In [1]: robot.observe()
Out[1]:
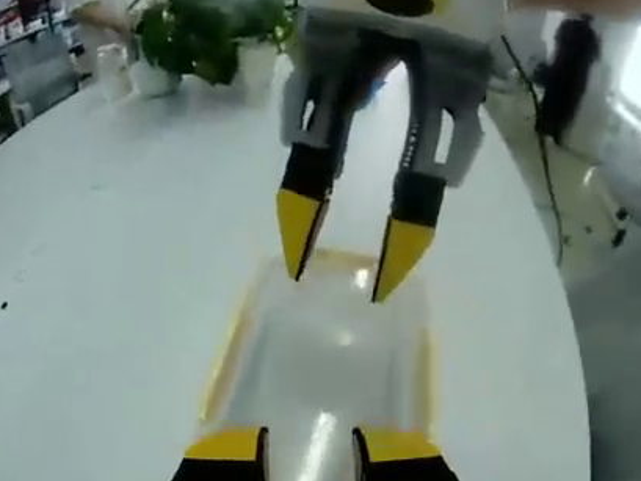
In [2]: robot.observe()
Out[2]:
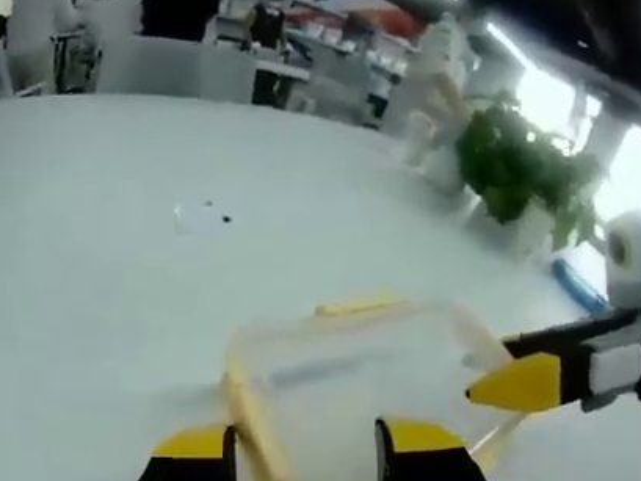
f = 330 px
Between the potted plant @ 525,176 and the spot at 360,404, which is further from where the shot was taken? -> The potted plant @ 525,176
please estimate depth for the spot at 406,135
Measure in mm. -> 842 mm
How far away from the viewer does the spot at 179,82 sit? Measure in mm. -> 762 mm
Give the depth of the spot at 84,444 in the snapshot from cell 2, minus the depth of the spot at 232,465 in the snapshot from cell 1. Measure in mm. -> 47 mm
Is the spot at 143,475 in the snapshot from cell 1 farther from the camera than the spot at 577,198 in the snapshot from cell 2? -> Nope
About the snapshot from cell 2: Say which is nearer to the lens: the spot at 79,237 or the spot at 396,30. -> The spot at 79,237
